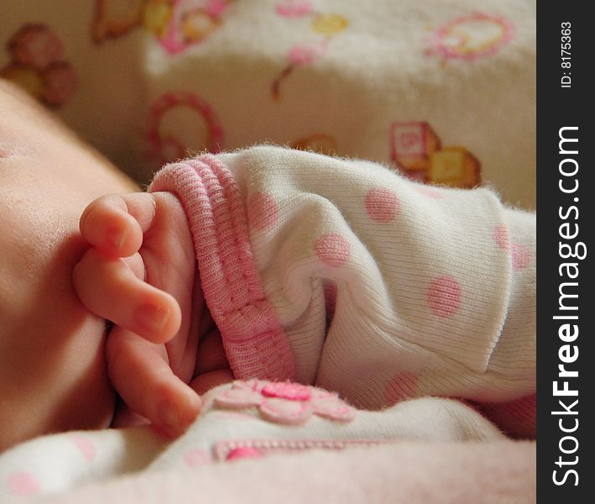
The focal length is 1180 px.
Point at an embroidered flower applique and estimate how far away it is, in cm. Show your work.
Position in the image: (285, 401)
Edge pixels: (218, 395), (354, 410)
Size in the image = √((354 - 218)² + (410 - 395)²) = 137 px
Physical size ≈ 2.5 cm
Depth = focal length × physical size / size in the image = 1180 × 2.5 / 137 = 21.5 cm
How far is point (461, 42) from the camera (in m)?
0.31
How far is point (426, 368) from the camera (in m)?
0.24
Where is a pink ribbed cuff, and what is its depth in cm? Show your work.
Position in the image: (229, 267)
Edge pixels: (189, 160), (269, 378)
Size in the image = √((269 - 189)² + (378 - 160)²) = 232 px
Physical size ≈ 4.8 cm
Depth = focal length × physical size / size in the image = 1180 × 4.8 / 232 = 24.4 cm
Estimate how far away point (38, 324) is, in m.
0.22
